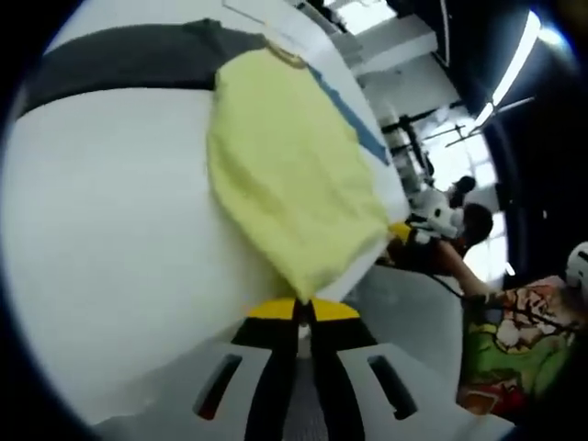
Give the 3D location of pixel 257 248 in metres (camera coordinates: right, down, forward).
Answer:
(-0.036, 0.027, 0.155)

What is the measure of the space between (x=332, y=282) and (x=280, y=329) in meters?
0.160

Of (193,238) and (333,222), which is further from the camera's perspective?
(333,222)

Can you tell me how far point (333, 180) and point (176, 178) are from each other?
0.207 meters

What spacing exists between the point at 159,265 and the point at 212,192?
6.9cm

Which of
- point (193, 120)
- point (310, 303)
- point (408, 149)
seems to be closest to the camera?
point (310, 303)

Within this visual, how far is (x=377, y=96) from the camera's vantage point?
12.143 ft

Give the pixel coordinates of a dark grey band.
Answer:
(119,57)

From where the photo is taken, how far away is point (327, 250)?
8.38 inches

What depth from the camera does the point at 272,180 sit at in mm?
176

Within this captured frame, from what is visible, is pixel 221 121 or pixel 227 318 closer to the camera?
pixel 227 318

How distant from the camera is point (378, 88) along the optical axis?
3616mm

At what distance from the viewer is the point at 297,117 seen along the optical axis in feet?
0.802

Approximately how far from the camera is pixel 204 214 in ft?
0.430

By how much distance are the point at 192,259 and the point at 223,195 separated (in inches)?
2.15

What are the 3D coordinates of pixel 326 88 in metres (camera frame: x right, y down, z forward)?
(0.058, -0.296, 0.385)

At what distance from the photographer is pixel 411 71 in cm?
315.7

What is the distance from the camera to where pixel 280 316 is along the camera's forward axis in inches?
3.40
